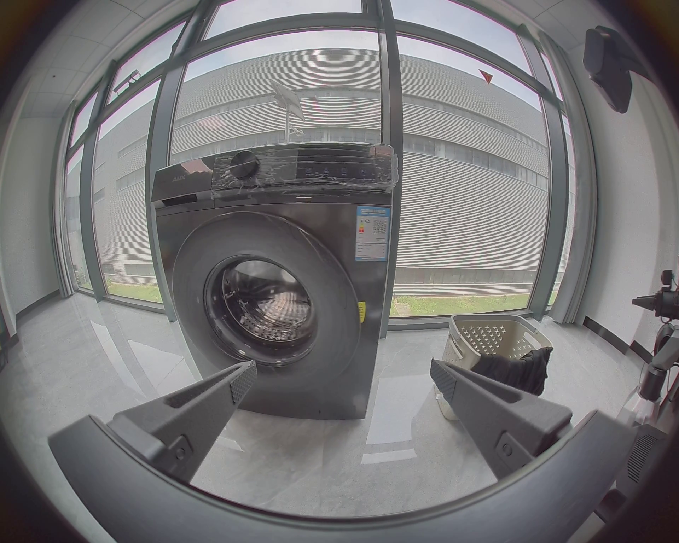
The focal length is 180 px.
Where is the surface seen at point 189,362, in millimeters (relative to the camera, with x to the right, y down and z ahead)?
(-793, 483, 745)

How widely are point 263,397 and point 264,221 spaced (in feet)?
1.869

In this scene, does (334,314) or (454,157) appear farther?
(454,157)

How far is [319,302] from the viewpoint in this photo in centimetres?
38.4

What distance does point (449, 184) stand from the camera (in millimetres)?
930

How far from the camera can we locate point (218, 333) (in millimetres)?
439

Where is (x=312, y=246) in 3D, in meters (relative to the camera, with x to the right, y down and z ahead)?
(-0.049, -0.045, 0.333)

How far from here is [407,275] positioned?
110.9 cm

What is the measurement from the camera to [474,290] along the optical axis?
1.145 meters

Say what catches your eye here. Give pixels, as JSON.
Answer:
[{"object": "washing machine", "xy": [269, 283]}]

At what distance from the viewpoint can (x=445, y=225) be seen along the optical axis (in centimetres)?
100.6

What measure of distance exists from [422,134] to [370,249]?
0.954m

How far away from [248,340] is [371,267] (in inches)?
16.64

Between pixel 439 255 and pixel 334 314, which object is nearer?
pixel 334 314

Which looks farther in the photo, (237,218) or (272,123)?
(272,123)

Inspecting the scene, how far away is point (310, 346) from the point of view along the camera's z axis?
438 mm

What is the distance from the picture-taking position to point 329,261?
338 millimetres

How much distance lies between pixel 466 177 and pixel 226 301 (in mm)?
1366
